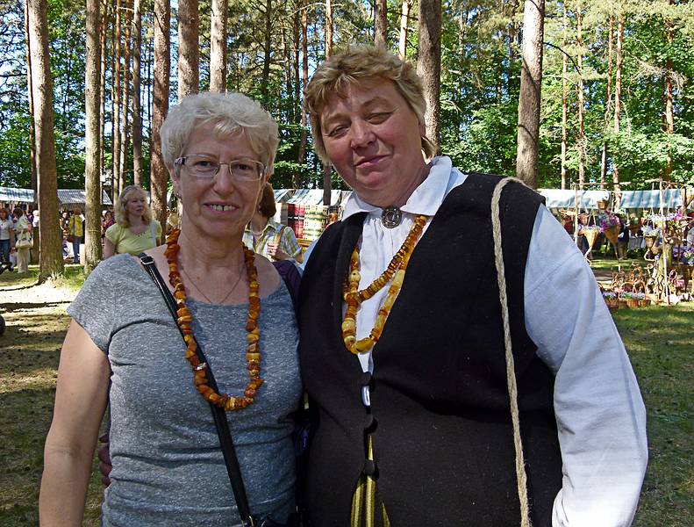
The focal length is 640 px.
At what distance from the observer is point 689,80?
1064 inches

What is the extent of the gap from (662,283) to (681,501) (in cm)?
950

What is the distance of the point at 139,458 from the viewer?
175 centimetres

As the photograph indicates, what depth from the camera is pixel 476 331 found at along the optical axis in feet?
5.34

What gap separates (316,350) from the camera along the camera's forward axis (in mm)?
1864

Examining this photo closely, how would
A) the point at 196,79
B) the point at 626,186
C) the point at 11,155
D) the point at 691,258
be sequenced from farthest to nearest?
1. the point at 11,155
2. the point at 626,186
3. the point at 691,258
4. the point at 196,79

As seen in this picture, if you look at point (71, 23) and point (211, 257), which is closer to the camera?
point (211, 257)

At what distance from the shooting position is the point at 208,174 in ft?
6.30

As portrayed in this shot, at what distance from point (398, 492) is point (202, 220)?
98cm

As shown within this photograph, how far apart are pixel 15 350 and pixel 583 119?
26.4 metres

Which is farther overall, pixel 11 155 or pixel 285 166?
pixel 11 155

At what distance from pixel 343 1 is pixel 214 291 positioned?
2739cm

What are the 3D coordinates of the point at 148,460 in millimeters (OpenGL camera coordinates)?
(-543, -539, -1743)

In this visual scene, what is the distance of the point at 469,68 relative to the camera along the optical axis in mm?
20922

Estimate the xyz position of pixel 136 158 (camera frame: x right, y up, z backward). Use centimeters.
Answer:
(-760, 378, -2297)

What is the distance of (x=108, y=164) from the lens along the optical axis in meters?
41.1

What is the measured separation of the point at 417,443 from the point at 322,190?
30.2 metres

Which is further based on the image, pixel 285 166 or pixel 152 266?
pixel 285 166

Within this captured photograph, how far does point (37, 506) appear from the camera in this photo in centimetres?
401

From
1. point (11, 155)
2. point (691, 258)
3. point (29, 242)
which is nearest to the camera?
point (691, 258)

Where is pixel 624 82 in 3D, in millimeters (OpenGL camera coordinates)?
(12385, 8093, -28438)

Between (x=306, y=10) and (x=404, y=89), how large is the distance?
27.3m

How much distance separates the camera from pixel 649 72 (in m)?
25.6
